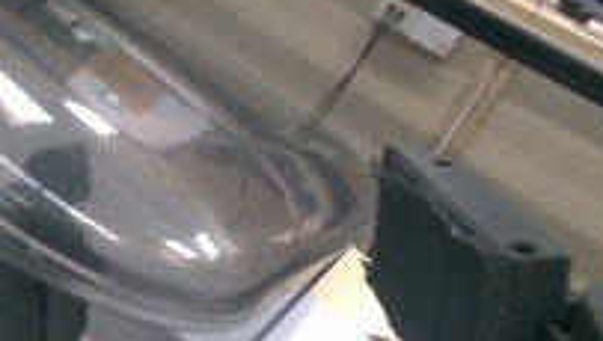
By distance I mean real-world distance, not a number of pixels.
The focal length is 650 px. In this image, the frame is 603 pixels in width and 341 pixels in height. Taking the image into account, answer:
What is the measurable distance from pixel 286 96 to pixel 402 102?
0.841 ft

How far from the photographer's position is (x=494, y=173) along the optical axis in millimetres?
1413

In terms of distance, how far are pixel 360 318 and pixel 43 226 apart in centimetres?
30.3

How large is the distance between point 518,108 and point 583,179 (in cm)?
17.9

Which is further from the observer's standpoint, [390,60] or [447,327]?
[390,60]

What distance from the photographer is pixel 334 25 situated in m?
1.405

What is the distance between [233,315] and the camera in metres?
0.084

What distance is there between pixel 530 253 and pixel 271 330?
22.1cm

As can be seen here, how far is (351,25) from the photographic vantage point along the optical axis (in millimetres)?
1390

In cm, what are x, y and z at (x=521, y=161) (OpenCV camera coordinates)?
(42.5, -1.9, 138.4)

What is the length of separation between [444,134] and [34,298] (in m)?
1.375

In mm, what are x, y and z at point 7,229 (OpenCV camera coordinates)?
(-34, 7, 71)

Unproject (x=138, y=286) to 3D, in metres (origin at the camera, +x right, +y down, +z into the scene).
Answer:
(-0.019, 0.014, 0.075)

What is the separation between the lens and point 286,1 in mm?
1428

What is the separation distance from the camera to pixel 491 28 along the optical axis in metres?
0.976

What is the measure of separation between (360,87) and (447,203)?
1.353 metres

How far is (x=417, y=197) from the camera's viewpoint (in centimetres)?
9.3

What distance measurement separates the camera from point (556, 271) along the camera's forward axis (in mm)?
78

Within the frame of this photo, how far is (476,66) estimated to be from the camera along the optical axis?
1.343 meters
